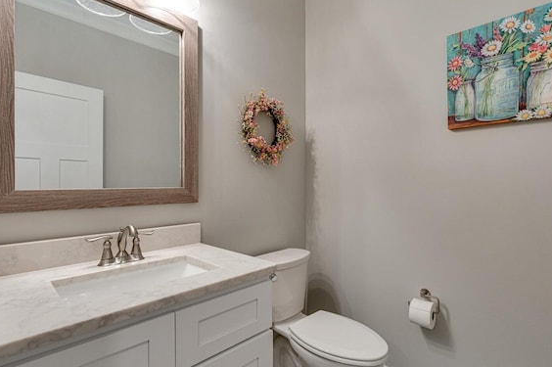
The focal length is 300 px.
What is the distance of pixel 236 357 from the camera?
1.02 meters

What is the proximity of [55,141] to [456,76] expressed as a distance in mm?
1797

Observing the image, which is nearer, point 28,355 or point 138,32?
point 28,355

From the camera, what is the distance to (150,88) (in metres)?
1.43

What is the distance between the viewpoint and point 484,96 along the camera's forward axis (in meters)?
1.41

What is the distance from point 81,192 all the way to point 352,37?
173cm

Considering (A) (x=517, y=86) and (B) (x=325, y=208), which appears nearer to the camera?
(A) (x=517, y=86)

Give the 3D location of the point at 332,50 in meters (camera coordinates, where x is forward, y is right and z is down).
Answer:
(2.04, 0.38, -0.89)

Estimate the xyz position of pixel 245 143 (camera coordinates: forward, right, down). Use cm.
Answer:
(179, -18, -24)

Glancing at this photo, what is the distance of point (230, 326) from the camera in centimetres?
100

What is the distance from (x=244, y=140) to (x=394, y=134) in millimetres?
870

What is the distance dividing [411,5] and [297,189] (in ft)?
4.17

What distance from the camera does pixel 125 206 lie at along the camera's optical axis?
4.33 ft

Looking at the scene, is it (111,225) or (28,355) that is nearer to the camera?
(28,355)

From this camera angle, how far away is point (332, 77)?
2.04 metres

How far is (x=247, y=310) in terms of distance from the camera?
1.06m

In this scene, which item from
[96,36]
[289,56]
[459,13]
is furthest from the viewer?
[289,56]

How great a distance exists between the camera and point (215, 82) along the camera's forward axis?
5.44ft

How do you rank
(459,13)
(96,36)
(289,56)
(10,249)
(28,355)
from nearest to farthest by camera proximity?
(28,355), (10,249), (96,36), (459,13), (289,56)

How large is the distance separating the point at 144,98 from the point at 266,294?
3.38 ft

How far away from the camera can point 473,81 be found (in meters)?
1.45

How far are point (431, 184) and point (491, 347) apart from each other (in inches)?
31.9

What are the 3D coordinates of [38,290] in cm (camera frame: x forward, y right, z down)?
(88, -69, 31)
